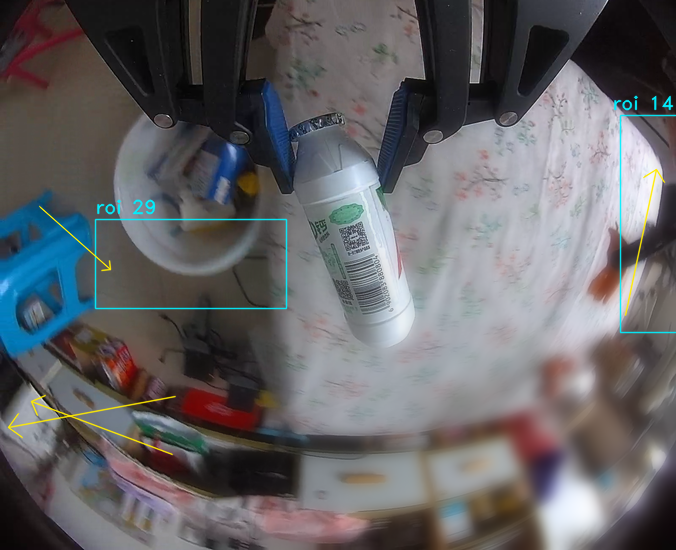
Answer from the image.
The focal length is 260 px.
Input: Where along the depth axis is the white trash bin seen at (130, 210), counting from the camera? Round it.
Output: 23 cm
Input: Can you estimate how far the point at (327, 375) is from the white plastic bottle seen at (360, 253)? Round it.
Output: 24 cm
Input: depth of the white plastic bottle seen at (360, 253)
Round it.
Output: 11 cm
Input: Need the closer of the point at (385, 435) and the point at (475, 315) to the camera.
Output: The point at (475, 315)
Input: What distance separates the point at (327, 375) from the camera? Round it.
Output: 29 cm
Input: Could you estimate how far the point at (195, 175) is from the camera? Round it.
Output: 24 cm
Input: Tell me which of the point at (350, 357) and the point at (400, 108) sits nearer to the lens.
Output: The point at (400, 108)
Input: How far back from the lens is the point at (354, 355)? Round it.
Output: 28 cm
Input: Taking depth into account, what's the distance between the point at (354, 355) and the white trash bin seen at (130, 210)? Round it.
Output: 31 cm
